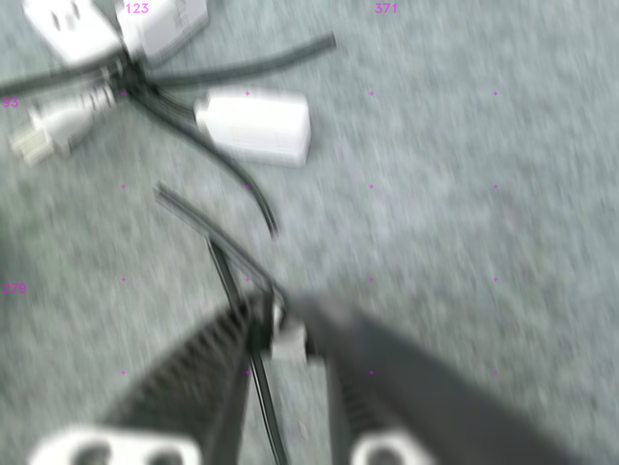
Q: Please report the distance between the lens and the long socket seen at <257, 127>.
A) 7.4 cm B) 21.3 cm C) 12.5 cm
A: B
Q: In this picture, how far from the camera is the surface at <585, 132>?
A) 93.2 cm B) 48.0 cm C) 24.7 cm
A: C
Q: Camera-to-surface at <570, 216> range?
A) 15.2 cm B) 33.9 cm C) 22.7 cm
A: C
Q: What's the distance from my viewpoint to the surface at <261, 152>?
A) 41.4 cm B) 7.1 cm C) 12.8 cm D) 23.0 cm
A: D
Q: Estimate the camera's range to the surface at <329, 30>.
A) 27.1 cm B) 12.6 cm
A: A
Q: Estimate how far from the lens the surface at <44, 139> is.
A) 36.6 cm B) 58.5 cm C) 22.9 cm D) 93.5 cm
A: C
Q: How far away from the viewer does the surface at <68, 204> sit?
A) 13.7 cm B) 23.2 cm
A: B
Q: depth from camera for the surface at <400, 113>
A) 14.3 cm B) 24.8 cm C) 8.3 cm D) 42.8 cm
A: B
